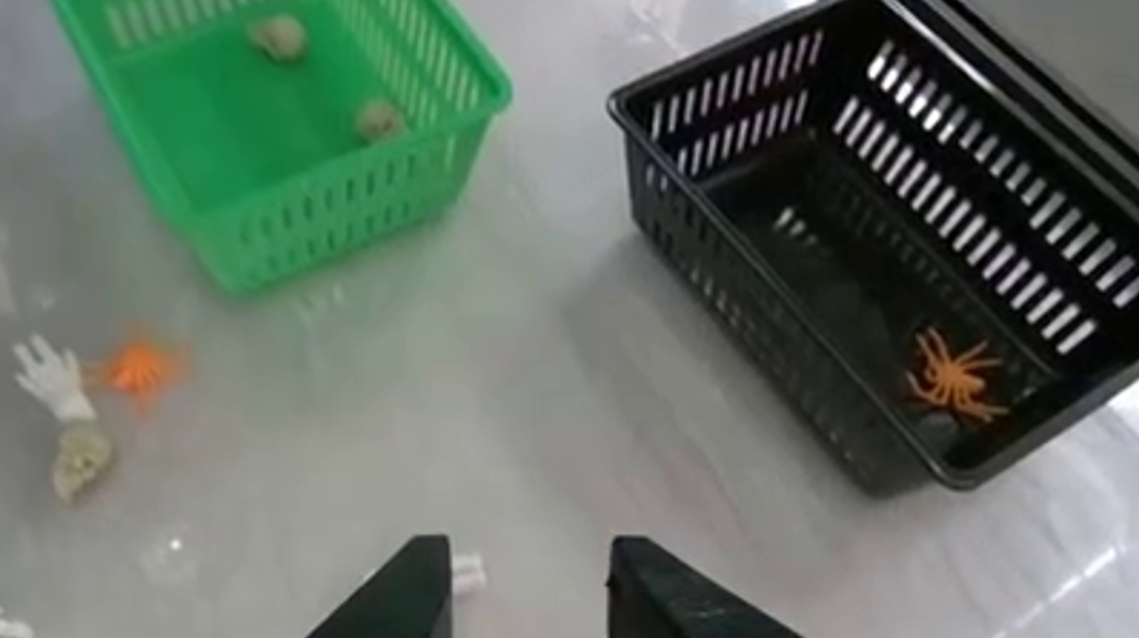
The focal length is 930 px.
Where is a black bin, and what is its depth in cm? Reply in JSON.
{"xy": [877, 218], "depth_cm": 33.3}
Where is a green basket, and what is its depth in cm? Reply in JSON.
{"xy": [279, 193], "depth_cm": 26.9}
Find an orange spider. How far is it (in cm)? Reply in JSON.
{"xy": [954, 384], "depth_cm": 29.9}
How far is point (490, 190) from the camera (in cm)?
34.0
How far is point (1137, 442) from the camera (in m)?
0.299
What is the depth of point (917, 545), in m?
0.282
